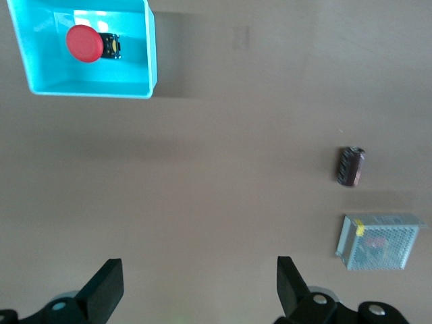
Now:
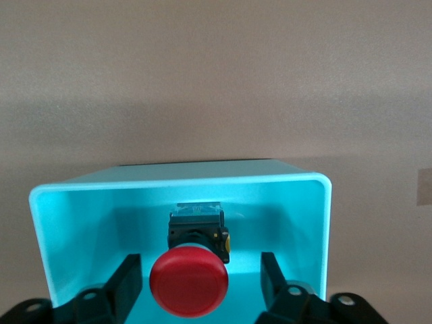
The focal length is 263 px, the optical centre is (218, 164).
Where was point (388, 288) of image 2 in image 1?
[219, 101]
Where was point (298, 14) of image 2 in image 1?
out of view
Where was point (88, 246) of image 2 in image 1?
[41, 41]
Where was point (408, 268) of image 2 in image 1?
[229, 89]
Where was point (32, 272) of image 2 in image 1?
[12, 73]
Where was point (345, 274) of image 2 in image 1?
[194, 89]
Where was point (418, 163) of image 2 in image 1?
[231, 21]
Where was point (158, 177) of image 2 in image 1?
out of view
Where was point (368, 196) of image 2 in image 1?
[205, 40]
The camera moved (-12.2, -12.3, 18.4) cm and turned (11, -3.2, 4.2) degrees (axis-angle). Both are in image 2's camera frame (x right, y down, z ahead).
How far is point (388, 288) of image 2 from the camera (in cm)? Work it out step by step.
Same point in image 1: (219, 101)
Lens distortion: small
With the camera's turn undone = (219, 101) rotated by (-11, 3.2, -4.2) degrees = (231, 152)
Shift in x = 231 - 388 = -157 px
Pixels from centre = 231 - 218 = 13 px
Depth = (focal length * move right - pixels from centre * move ahead) / shift = (263 * (-12.2) - 13 * 18.4) / (-157) = (-3208.6 - 239.2) / (-157) = -3447.8 / (-157) = 22.0 cm
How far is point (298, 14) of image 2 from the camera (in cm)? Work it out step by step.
Same point in image 1: out of view, so can't triangulate
Estimated depth: about 17.1 cm
